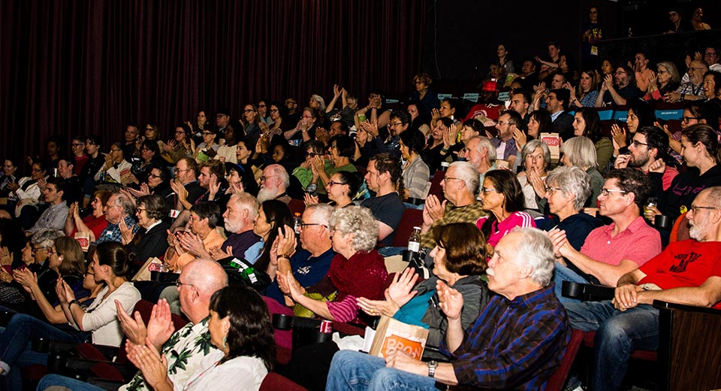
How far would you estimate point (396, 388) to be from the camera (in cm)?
242

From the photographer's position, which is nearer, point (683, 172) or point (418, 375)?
point (418, 375)

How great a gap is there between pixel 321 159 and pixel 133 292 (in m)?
2.72

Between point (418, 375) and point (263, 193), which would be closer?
point (418, 375)

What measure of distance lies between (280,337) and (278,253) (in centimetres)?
64

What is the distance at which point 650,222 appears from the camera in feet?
13.4

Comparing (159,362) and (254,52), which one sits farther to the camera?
(254,52)

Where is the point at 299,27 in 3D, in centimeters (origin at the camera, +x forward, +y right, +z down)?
(1059, -88, -241)

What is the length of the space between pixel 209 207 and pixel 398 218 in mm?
1293

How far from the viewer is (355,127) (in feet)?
26.6

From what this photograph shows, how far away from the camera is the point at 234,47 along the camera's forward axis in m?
10.3

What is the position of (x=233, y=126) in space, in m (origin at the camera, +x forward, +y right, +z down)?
(8.28, -1.42, -0.77)

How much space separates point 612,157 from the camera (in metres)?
5.62

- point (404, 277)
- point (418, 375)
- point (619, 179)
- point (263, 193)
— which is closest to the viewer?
point (418, 375)

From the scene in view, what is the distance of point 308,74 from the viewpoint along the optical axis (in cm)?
1064

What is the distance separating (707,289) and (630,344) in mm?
396

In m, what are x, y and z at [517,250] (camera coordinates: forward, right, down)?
(2.55, 0.54, 0.19)

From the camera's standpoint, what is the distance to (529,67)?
8891mm

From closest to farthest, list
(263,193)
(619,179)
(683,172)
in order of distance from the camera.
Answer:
(619,179) < (683,172) < (263,193)

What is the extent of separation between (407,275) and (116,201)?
142 inches

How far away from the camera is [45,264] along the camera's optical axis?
5.16 meters

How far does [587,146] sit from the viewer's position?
186 inches

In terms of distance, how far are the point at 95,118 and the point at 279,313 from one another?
737 cm
